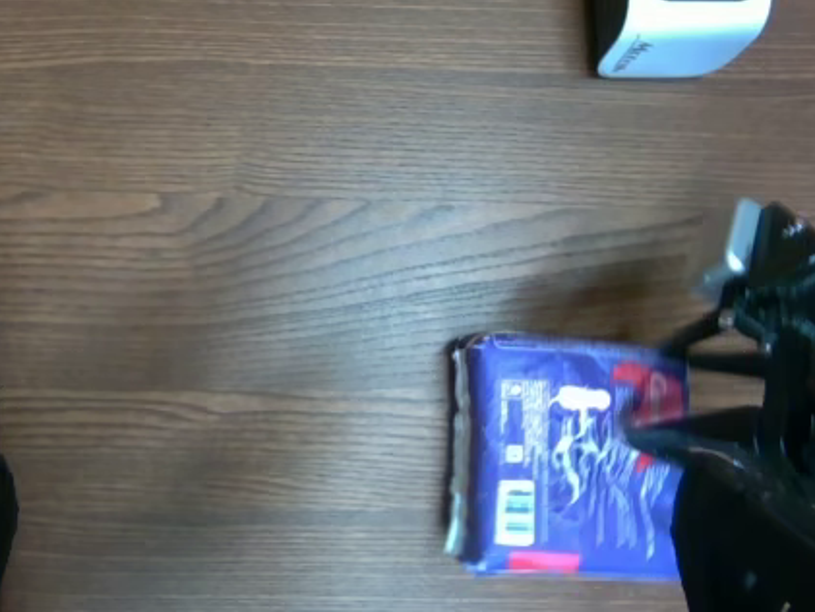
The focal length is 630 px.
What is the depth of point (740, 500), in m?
0.076
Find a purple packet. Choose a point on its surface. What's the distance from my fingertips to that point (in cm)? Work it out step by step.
Where the fingertips would meet: pixel (328, 488), depth ≈ 9.5 cm
Purple packet: pixel (560, 496), depth ≈ 33.6 cm
Forward = object depth - fingertip depth = 33.6 - 9.5 = 24.1 cm
Right of the fingertips ≈ 12.2 cm
Down from the fingertips ≈ 9.0 cm
Straight-line distance = √(forward² + right² + down²) = √(24.1² + 12.2² + 9.0²) = 28.5 cm
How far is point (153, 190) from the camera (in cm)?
40.1
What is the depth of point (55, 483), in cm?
37.9
